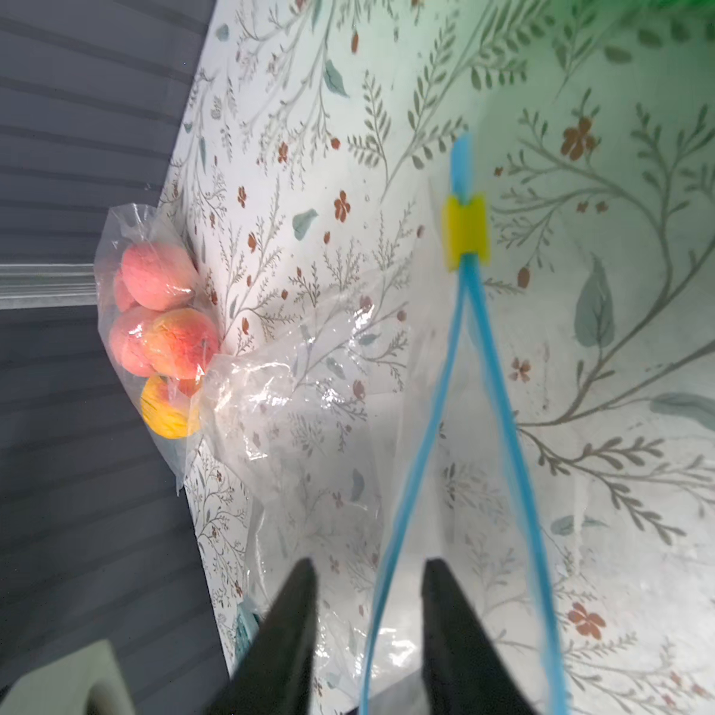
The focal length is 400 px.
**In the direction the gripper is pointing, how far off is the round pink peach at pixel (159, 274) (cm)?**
32.5

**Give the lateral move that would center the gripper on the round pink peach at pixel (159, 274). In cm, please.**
left: 21.7

